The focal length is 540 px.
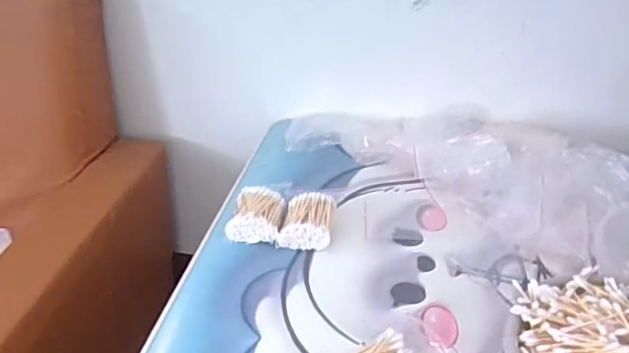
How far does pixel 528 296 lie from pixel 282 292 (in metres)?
0.244

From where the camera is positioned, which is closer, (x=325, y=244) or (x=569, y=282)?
(x=569, y=282)

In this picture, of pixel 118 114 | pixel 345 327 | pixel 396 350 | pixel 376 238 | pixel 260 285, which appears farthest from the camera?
pixel 118 114

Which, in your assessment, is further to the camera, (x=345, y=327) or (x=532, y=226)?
(x=532, y=226)

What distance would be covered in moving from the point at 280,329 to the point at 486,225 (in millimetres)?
286

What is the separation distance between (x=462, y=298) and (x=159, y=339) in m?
0.313

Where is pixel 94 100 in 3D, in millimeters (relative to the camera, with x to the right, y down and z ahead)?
(-357, -123, 871)

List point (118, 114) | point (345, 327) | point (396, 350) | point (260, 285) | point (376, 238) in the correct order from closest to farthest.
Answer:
point (396, 350)
point (345, 327)
point (260, 285)
point (376, 238)
point (118, 114)

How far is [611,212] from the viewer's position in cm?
64.0

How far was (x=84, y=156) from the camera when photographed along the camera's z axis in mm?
877

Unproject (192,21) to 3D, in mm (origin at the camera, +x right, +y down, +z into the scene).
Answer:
(-209, -266, 921)

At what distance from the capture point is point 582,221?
2.087 ft

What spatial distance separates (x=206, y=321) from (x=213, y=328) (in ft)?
0.044

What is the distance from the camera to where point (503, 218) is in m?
0.646

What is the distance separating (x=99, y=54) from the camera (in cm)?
86.7

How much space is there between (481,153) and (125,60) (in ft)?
1.970

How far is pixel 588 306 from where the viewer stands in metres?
0.463

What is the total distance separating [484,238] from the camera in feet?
2.080

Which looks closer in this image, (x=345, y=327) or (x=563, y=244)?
(x=345, y=327)

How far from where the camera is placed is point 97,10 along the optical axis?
0.843 metres

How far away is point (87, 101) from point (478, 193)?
611mm

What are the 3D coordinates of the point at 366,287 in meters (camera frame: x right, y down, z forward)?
(0.056, 0.119, 0.574)

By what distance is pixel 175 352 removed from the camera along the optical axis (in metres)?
0.507
